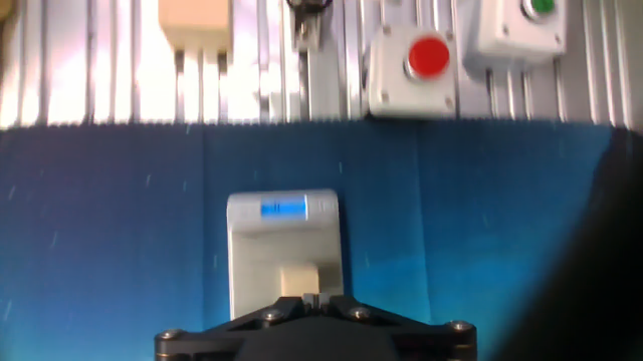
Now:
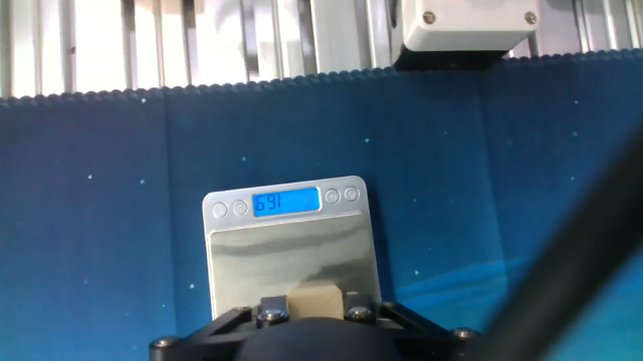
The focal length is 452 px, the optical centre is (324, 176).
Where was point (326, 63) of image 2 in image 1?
[315, 107]
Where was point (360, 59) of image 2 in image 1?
[339, 107]
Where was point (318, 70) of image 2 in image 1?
[310, 115]
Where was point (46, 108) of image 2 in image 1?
[118, 131]
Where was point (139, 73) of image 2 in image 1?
[185, 106]
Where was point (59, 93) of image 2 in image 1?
[127, 120]
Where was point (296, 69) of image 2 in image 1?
[295, 112]
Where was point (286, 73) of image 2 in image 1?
[288, 115]
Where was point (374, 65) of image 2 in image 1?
[348, 113]
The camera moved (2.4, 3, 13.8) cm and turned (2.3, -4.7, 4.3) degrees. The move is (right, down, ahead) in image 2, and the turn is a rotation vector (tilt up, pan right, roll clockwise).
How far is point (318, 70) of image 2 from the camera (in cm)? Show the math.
In image 1: (310, 115)
Lens distortion: small
With the camera's turn undone = (310, 115) rotated by (-2.3, 4.7, -4.3) degrees = (343, 133)
Shift in y = 133 - 70 = 63 px
Pixels from centre = 133 - 176 = -43 px
Depth = (focal length * move down - pixels from centre * move ahead) / shift = (452 * 3 - (-43) * 13.8) / 63 = (1356 - (-593.4)) / 63 = 1949.4 / 63 = 30.9 cm
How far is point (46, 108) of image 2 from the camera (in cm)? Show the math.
In image 1: (118, 131)
Lens distortion: small
With the camera's turn undone = (118, 131) rotated by (-2.3, 4.7, -4.3) degrees = (160, 164)
Shift in x = 160 - 46 = 114 px
Pixels from centre = 160 - 324 = -164 px
Depth = (focal length * move right - pixels from centre * move ahead) / shift = (452 * 2.4 - (-164) * 13.8) / 114 = (1084.8 - (-2263.2)) / 114 = 3348 / 114 = 29.4 cm
